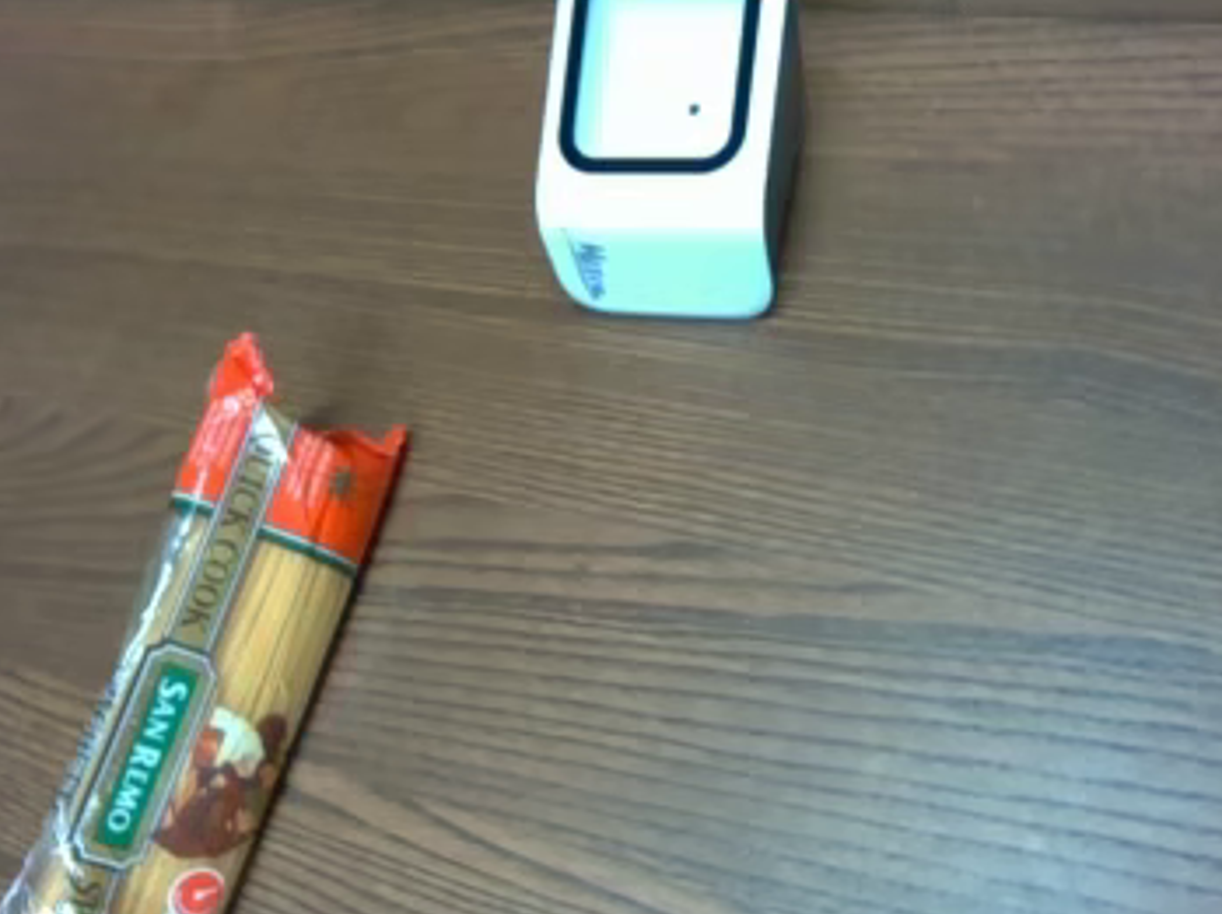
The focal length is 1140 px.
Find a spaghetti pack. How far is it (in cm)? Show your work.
Location: (134, 863)
Edge pixels: (85, 737), (263, 810)
Size in pixels = √((263 − 85)² + (810 − 737)²) = 192 px
Real size ≈ 6.8 cm
Distance = focal length × real size / size in pixels = 1140 × 6.8 / 192 = 40.4 cm
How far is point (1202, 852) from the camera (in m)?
0.345
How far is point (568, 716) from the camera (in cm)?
41.9
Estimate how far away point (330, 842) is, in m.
0.428
